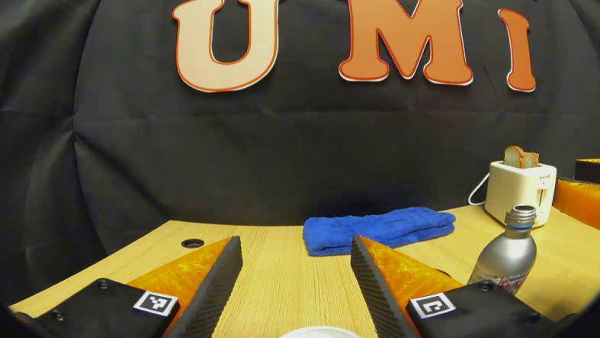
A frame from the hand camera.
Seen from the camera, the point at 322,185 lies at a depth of 24.1in.
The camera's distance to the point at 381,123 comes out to 21.6in.
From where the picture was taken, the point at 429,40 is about 18.0in away.
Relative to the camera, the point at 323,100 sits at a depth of 21.5in.
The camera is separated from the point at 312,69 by 20.7in.
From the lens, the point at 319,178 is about 23.9in away.
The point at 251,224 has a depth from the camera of 25.8in.
